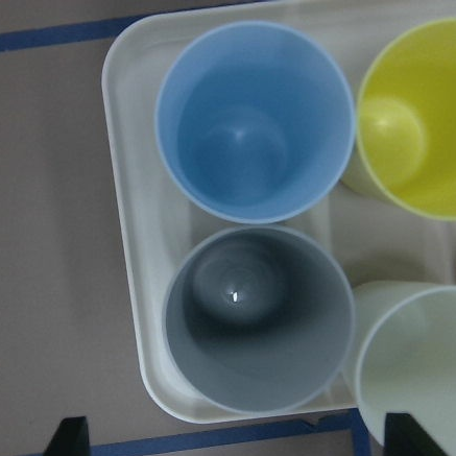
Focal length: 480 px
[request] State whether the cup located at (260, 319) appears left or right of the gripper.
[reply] right
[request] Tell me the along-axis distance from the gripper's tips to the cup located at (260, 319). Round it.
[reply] 0.10 m
